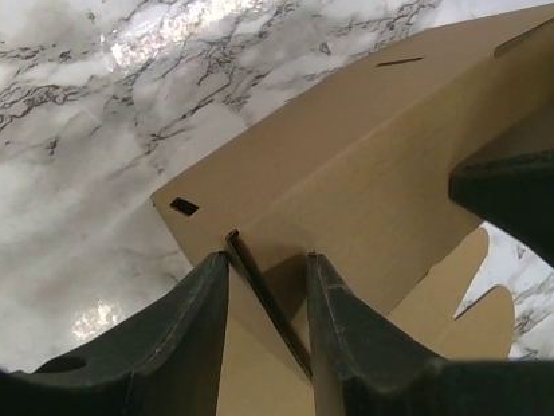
Give the depth of pixel (470, 309) relative to the camera. (in m) Just the number. 0.313
How do pixel (401, 401) and pixel (177, 361) compare, which is closer to the camera? pixel (401, 401)
What's the distance between pixel (81, 8) and pixel (177, 361) (m)? Just the number. 0.175
From the camera's point of view, is pixel (338, 61) more than 0.59m away? (Y/N) N
Give me the direct distance from pixel (511, 112) to pixel (338, 61). (in m) Just the number. 0.103
Please compute the straight-line distance between pixel (401, 401) and pixel (195, 15). (in m) Just the number. 0.217
